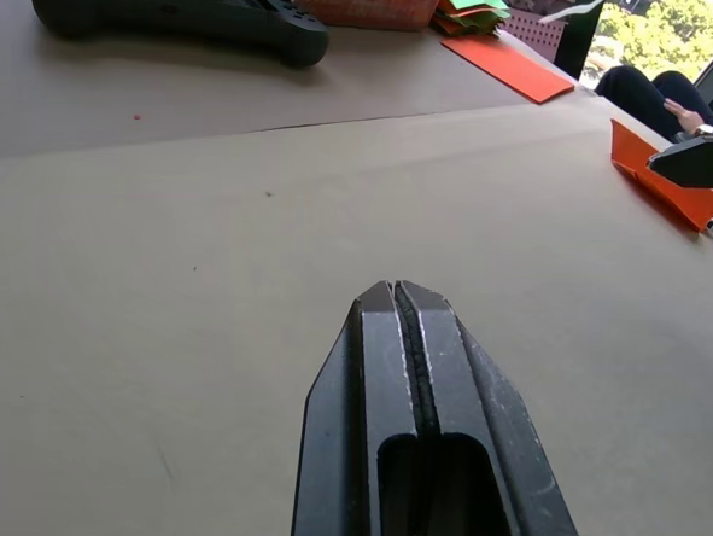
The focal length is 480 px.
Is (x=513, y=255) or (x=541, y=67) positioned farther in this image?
(x=541, y=67)

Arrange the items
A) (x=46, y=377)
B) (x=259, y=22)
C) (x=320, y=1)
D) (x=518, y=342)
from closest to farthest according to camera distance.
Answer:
(x=46, y=377) → (x=518, y=342) → (x=259, y=22) → (x=320, y=1)

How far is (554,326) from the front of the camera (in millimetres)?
270

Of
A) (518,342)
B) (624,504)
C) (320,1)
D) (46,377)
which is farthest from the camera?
(320,1)

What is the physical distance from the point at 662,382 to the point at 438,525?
25.9 centimetres

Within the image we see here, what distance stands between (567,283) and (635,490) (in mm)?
133

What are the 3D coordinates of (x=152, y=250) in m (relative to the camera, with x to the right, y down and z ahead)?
(-0.093, -0.008, 0.215)

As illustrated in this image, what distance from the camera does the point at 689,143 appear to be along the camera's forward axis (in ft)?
0.891

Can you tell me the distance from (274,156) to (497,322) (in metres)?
0.168

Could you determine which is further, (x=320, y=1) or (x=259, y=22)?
(x=320, y=1)

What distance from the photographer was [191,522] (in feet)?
0.479

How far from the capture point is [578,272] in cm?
32.0

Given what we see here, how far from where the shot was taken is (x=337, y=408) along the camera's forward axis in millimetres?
66

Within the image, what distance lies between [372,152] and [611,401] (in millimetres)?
218

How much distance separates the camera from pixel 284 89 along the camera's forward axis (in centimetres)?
36.8

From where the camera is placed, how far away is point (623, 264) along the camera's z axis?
13.70 inches

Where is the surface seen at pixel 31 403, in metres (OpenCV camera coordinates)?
(-0.107, 0.045, 0.154)

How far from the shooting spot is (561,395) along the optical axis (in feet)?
0.767

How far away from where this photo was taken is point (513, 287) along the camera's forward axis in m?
0.283

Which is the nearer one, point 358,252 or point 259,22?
point 358,252

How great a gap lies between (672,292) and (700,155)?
0.118 m

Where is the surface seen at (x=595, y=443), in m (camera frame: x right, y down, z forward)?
(0.110, 0.081, 0.219)

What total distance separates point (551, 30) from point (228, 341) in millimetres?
1081
